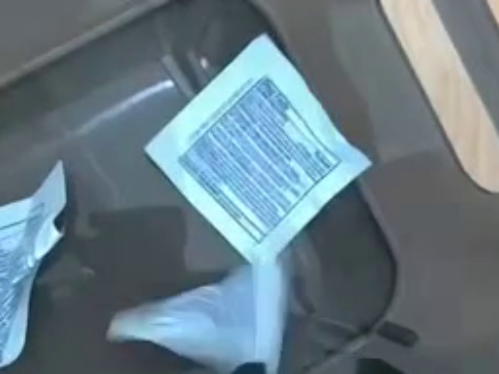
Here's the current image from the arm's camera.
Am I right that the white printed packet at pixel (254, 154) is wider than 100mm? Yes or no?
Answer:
no
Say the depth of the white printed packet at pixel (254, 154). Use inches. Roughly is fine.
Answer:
Around 8in.
